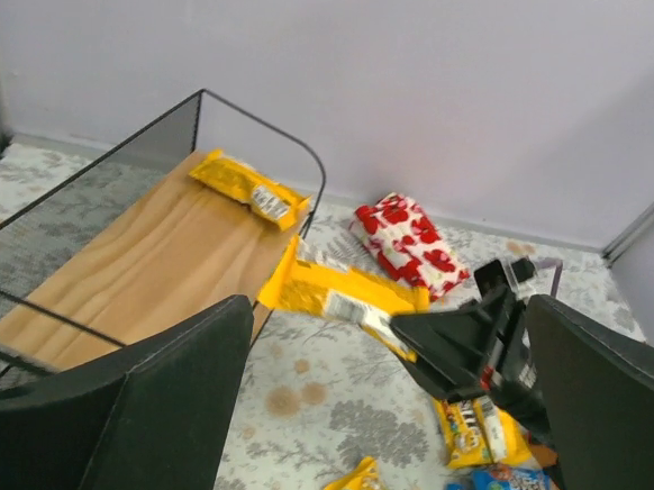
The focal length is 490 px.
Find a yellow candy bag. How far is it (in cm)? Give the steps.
Position in the image: (223, 173)
Opposite edges: (203, 159), (298, 216)
Size in pixels = sqrt((298 - 203)**2 + (216 - 159)**2) = 111 px
Real size ~ 12.1 cm
Depth = focal length * real size / size in pixels = 490 * 12.1 / 111 = 53.4 cm
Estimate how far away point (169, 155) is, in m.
0.506
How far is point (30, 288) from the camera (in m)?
0.382
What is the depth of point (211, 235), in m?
0.485
